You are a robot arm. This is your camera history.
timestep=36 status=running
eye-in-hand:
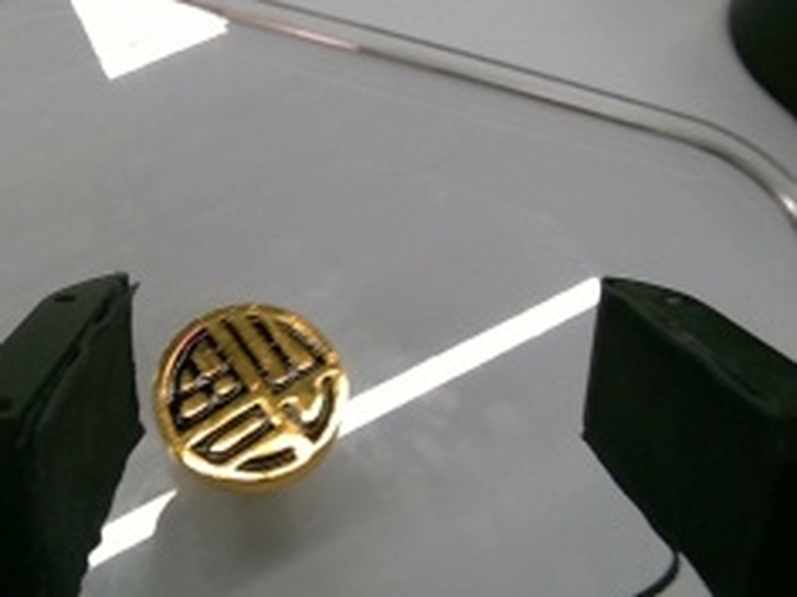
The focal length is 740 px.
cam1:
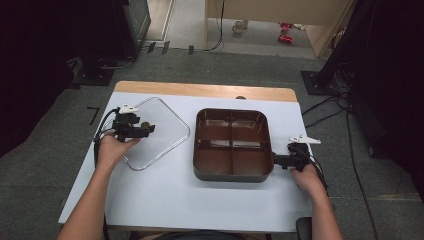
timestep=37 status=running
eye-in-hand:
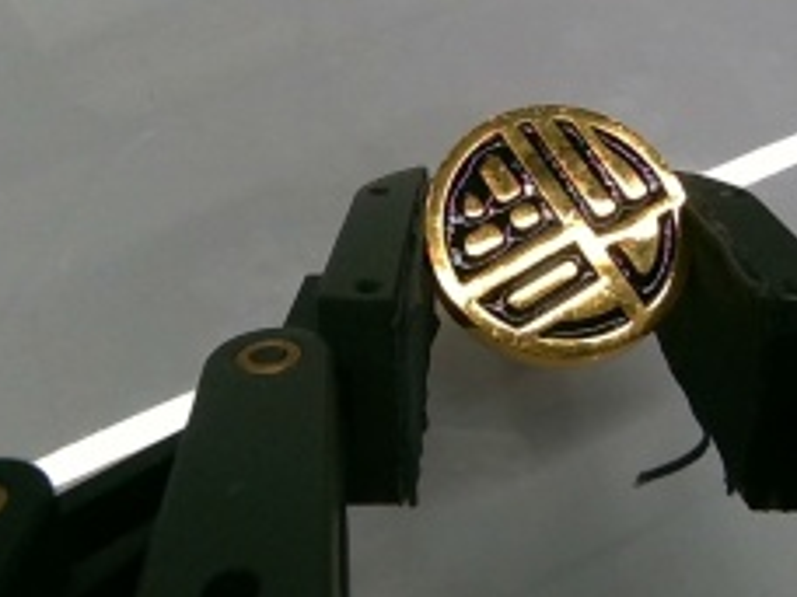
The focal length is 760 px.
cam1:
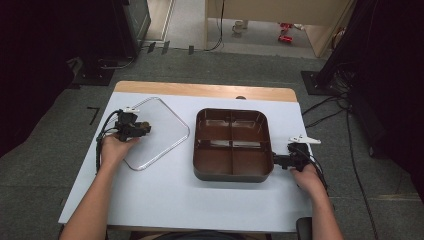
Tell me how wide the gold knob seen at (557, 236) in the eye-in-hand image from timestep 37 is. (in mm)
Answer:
The gold knob seen at (557, 236) in the eye-in-hand image from timestep 37 is approximately 29 millimetres in width.
